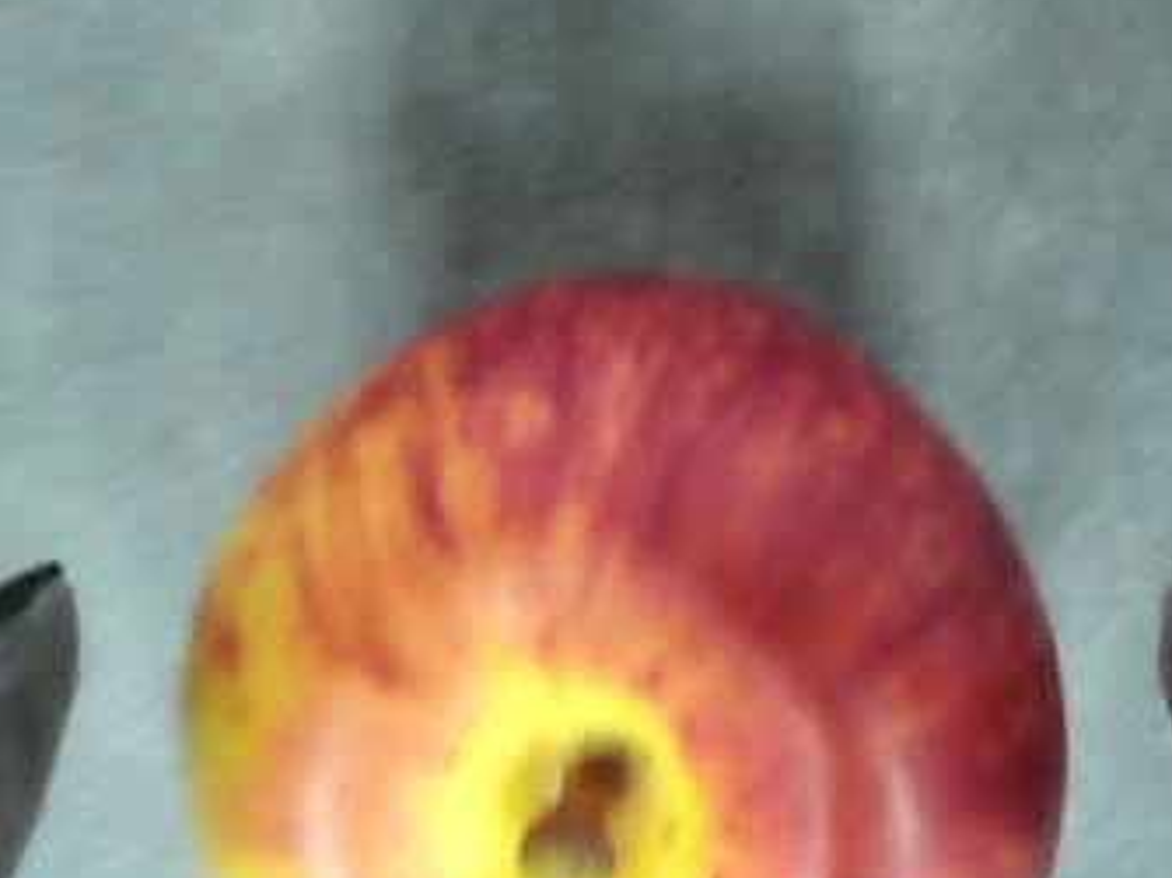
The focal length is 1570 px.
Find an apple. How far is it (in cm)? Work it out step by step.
Pixel: (631, 694)
Edge pixels: (183, 719), (1061, 700)
Span in the image = sqrt((1061 - 183)**2 + (719 - 700)**2) = 878 px
Physical span ~ 6.9 cm
Depth = focal length * physical span / span in the image = 1570 * 6.9 / 878 = 12.3 cm
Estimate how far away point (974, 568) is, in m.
0.119
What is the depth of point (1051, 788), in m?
0.122
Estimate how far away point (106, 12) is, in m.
0.189
